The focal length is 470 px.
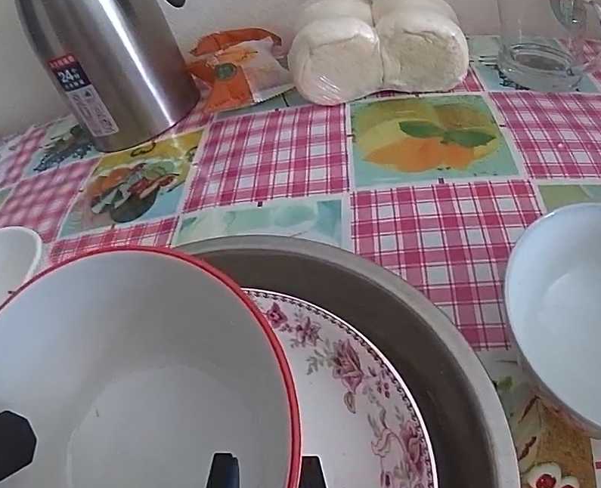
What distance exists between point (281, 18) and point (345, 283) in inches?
16.63

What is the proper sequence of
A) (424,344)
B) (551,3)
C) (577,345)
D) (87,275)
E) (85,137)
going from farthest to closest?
1. (85,137)
2. (551,3)
3. (577,345)
4. (424,344)
5. (87,275)

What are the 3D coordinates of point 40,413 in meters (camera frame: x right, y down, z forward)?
(-0.090, 0.055, 0.134)

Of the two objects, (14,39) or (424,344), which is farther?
(14,39)

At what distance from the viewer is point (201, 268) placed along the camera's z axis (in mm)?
122

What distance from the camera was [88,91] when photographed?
381 millimetres

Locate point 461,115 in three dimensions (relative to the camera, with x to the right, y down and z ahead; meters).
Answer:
(0.126, -0.105, 0.342)

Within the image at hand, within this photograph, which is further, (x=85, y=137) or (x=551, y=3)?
(x=85, y=137)

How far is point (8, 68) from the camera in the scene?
1.730 ft

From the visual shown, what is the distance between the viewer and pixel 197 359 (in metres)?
0.145

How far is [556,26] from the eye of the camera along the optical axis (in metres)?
0.314

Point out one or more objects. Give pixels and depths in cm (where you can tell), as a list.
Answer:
- steel basin (470,418): 13.5 cm
- red-rimmed bowl (130,418): 14.5 cm
- floral plate (372,411): 15.9 cm
- glass mug (546,18)

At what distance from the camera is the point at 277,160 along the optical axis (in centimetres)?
34.7

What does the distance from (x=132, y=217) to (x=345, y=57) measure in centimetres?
21.0

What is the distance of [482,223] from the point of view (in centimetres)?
26.6

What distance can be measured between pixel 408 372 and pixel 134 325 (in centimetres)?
9.5

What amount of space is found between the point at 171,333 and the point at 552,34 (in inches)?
14.84

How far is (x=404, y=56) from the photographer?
34.7cm
